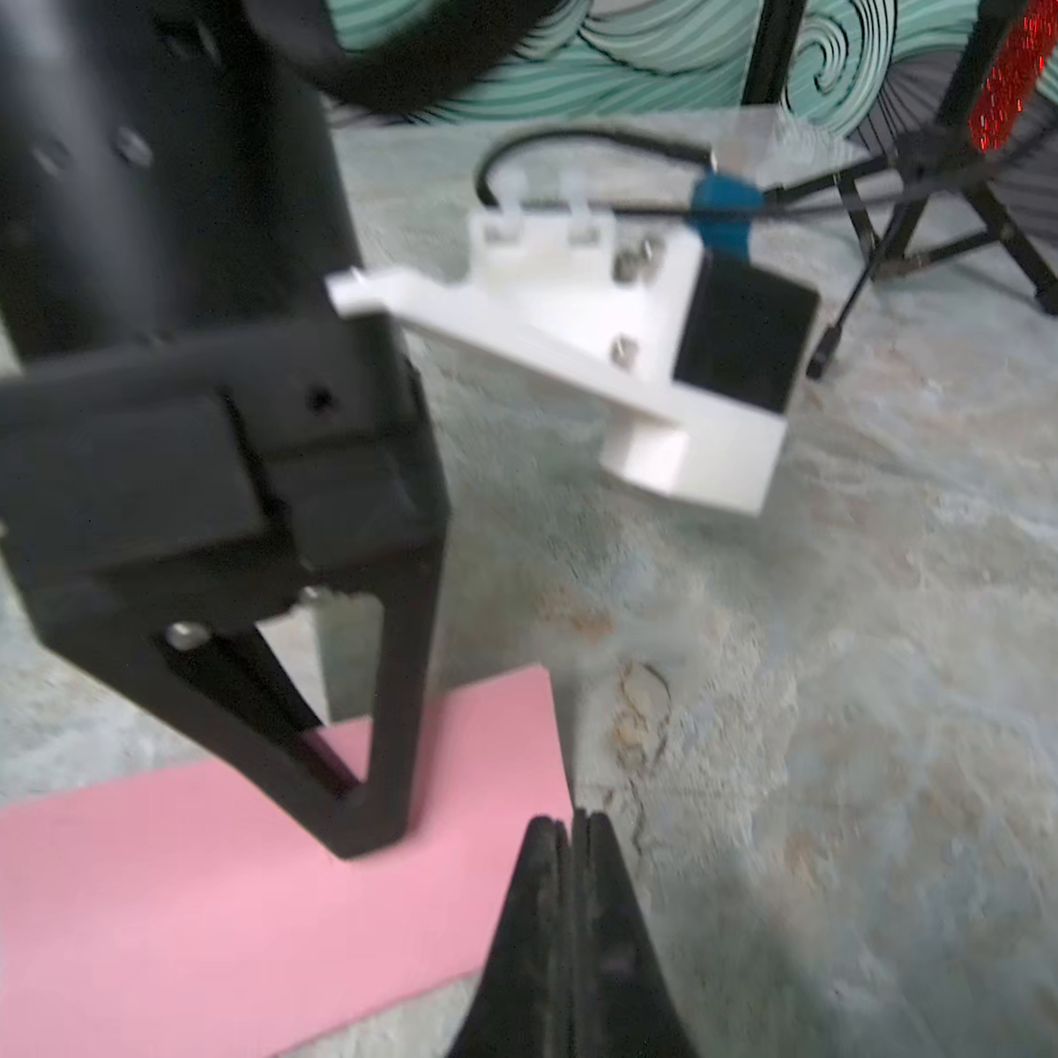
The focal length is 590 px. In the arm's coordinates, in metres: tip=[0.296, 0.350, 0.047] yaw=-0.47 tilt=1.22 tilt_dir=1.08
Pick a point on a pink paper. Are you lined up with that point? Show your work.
Pink paper: at (188, 935)
Going straight down, the gripper lands at: (550, 931)
Gap right in the image: about -0.075 m
Gap up in the image: about -0.002 m
Image right, in the arm's axes = (cos(yaw), sin(yaw)) = (cos(-0.47), sin(-0.47)) = (0.892, -0.453)
Image up, in the arm's axes = (-sin(yaw), cos(yaw)) = (0.453, 0.892)
Move = gap right * image right + gap up * image up = -0.075 * (0.892, -0.453) + (-0.002) * (0.453, 0.892) = (-0.068, 0.032) m
Target = tip + move = (0.296, 0.350) + (-0.068, 0.032) = (0.228, 0.382) m
Distance to move = sqrt((-0.068)^2 + 0.032^2) = 0.075 m
Lined up (within 0.02 m)? 0.075 >= 0.02, so no
